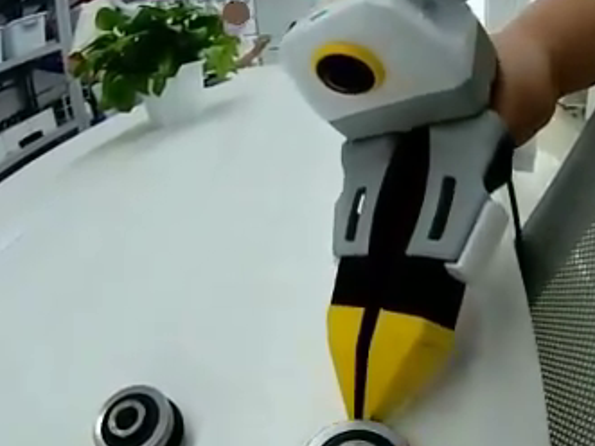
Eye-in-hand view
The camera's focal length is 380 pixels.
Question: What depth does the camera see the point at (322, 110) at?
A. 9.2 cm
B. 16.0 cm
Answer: B

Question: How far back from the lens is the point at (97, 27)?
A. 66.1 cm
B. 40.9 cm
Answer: A

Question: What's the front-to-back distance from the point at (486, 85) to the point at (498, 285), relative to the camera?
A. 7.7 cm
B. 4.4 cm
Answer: A

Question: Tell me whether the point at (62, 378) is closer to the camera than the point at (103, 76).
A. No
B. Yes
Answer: B

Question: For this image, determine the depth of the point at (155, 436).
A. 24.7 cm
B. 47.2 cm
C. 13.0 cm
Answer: C

